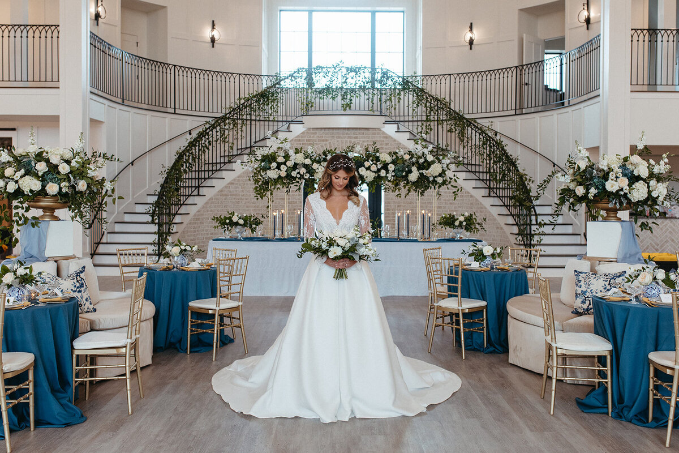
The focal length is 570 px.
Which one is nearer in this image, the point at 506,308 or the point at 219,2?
the point at 506,308

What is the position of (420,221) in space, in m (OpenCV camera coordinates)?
(1.31, -0.08, 9.20)

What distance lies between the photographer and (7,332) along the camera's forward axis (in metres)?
3.61

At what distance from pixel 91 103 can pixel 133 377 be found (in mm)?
7341

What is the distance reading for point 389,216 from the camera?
13.2 meters

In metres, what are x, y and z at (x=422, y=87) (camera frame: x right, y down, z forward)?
(2.06, -3.45, 14.14)

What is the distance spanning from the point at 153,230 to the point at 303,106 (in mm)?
4496

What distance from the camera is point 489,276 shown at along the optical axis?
5.79 m

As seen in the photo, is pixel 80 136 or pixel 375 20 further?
pixel 375 20

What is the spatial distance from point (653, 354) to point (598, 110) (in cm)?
791

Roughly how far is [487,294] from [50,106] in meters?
8.42

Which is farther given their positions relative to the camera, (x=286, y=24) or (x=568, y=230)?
(x=286, y=24)

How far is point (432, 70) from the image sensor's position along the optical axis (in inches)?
571

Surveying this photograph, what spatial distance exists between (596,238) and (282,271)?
14.9 feet

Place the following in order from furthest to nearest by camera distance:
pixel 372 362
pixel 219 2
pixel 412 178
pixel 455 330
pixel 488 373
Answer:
pixel 219 2 → pixel 412 178 → pixel 455 330 → pixel 488 373 → pixel 372 362

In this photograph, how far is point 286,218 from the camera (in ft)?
30.1

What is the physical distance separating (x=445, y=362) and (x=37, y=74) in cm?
1110

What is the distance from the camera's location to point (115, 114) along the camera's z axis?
11.6 meters

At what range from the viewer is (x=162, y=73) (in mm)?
13398

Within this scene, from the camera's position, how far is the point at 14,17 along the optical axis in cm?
1185

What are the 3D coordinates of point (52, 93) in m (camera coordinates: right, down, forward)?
(-5.09, -2.35, 10.09)

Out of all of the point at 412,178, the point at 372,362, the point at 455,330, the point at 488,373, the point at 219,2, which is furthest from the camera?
the point at 219,2

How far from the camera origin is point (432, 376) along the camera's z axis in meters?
4.53
